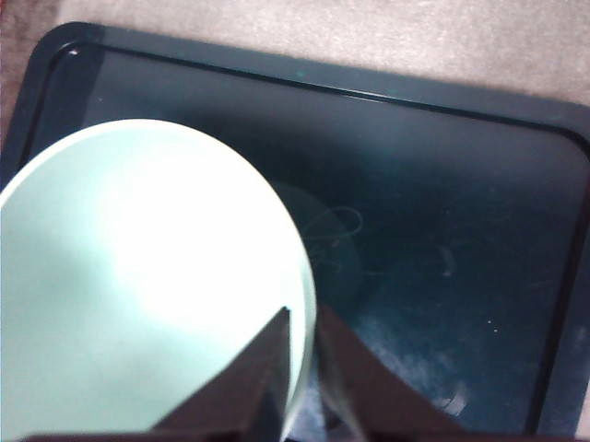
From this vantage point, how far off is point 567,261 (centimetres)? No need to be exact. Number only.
15
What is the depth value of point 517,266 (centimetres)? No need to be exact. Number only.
15
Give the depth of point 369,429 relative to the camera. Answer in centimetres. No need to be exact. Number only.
7
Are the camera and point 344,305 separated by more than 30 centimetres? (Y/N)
N
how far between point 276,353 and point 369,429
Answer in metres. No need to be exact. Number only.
0.03
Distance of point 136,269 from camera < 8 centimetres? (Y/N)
N
